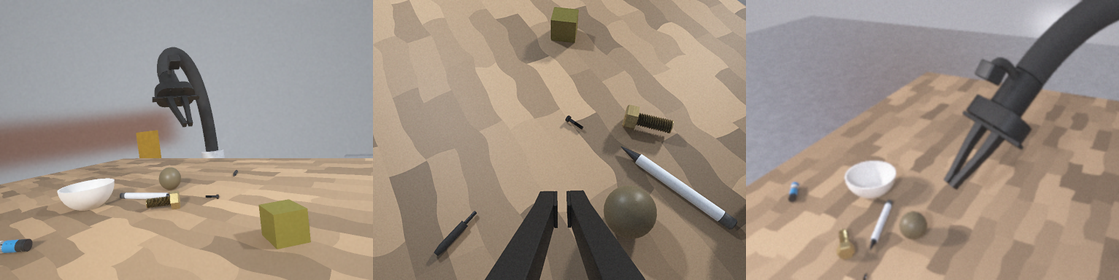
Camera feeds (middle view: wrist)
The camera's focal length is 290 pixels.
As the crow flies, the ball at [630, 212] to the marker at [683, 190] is 3.2 in.
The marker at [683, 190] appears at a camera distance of 11.3 in.
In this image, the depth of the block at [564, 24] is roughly 15.6 in.
